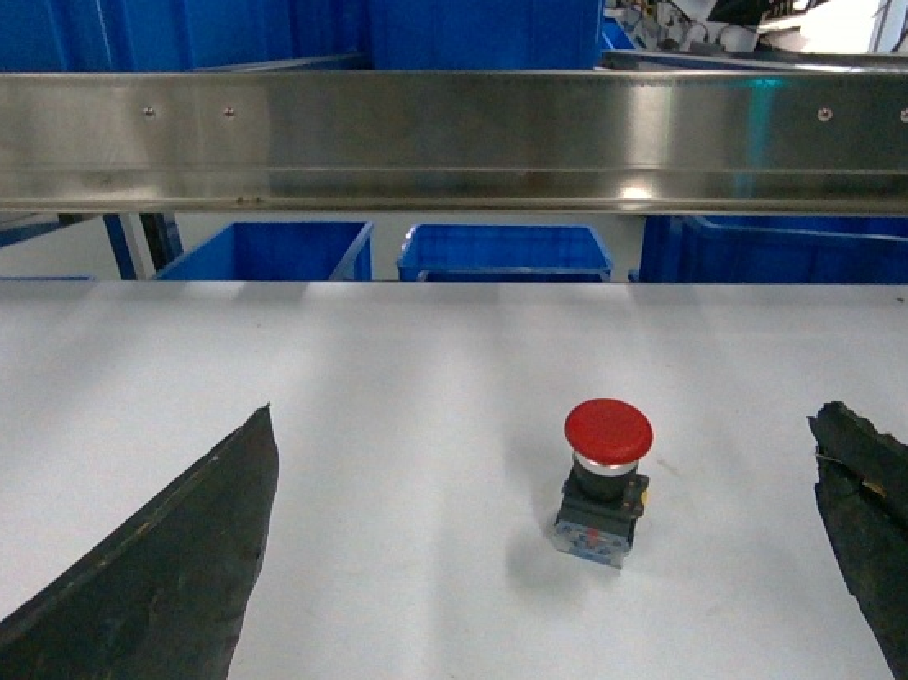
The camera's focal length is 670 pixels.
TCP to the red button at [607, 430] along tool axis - 14.3cm
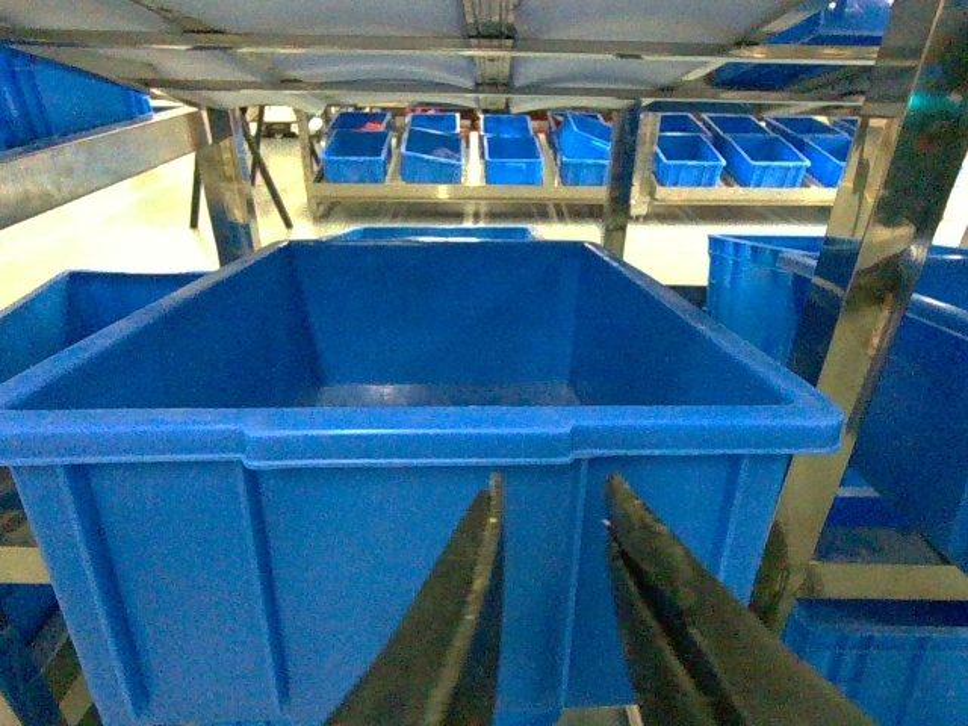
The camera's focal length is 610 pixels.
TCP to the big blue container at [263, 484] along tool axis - 10.5cm
